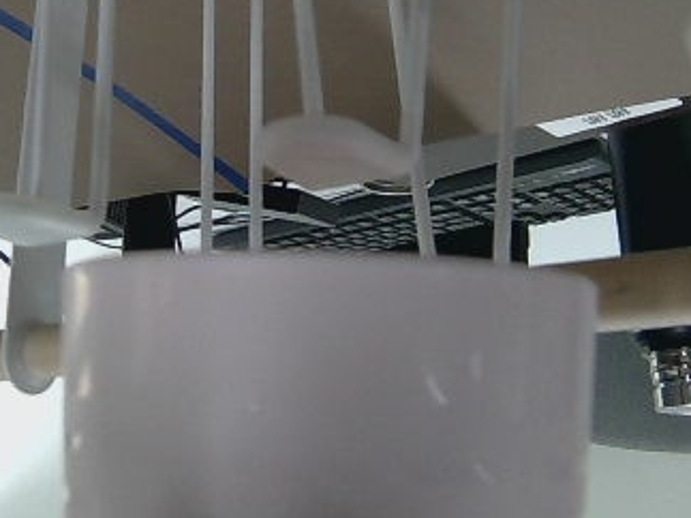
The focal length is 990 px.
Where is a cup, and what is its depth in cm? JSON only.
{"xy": [328, 450], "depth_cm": 10.8}
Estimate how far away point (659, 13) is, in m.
0.416
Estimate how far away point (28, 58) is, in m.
0.475
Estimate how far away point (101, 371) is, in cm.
12.2
